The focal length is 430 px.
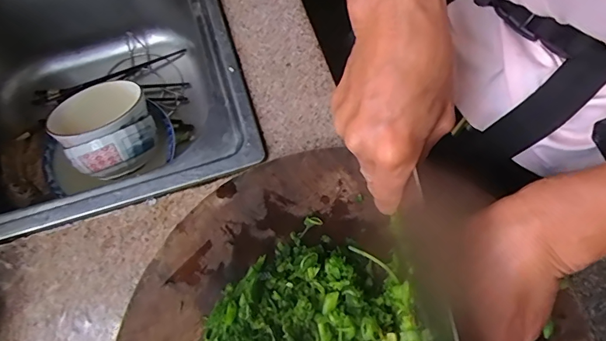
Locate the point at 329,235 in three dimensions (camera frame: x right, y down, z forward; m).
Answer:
(0.023, 0.056, 0.370)

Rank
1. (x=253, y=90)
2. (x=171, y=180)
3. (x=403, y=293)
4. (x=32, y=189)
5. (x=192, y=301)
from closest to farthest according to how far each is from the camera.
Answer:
(x=403, y=293) → (x=192, y=301) → (x=171, y=180) → (x=253, y=90) → (x=32, y=189)

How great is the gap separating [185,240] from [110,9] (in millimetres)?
421

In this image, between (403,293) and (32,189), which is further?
(32,189)

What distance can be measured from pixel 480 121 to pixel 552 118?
0.051m

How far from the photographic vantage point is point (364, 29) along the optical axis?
0.265m

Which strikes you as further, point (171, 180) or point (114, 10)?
point (114, 10)

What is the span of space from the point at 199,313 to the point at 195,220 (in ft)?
0.256

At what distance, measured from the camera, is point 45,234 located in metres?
0.405

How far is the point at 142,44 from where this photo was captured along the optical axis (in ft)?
2.209

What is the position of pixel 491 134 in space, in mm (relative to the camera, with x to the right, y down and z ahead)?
(155, -30, 351)

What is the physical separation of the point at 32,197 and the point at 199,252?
312 millimetres

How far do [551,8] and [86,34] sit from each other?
609 millimetres

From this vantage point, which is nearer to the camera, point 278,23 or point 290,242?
point 290,242

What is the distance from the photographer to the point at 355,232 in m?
0.371

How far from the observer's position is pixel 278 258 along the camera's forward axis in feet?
1.170

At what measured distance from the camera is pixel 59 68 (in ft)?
2.119

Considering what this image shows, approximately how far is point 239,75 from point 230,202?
6.20 inches

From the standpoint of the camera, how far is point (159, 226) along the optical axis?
1.355ft

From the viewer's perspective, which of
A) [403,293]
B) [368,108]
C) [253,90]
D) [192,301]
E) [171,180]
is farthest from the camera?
[253,90]

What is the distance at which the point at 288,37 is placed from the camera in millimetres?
493

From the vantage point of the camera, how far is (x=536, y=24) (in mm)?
314

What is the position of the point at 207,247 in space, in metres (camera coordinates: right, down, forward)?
(-0.082, 0.066, 0.368)
